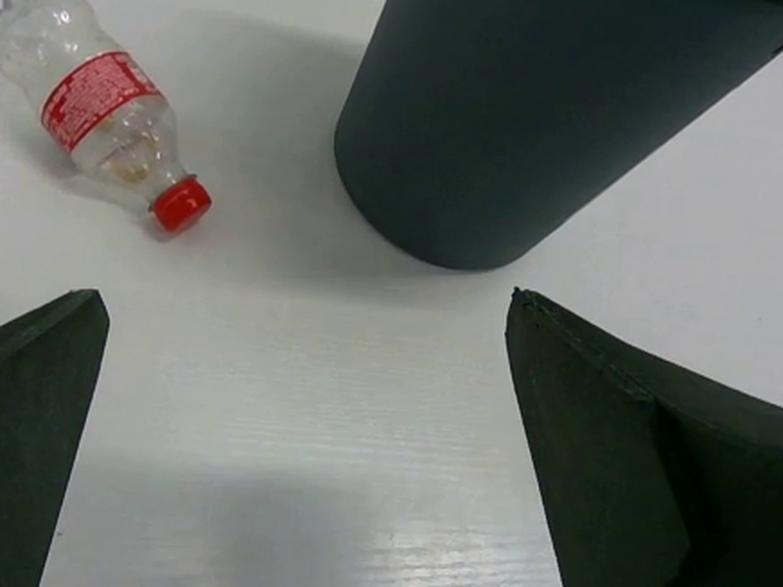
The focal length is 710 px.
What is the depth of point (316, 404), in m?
0.358
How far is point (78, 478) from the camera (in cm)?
30.6
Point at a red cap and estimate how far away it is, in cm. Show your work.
Pixel: (185, 200)
Edges: (158, 221), (206, 189)
Size in pixels = √((206 - 158)² + (221 - 189)²) = 58 px
Actual size ≈ 3.0 cm
Depth = focal length × actual size / size in pixels = 710 × 3.0 / 58 = 36.7 cm
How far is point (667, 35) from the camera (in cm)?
26.3
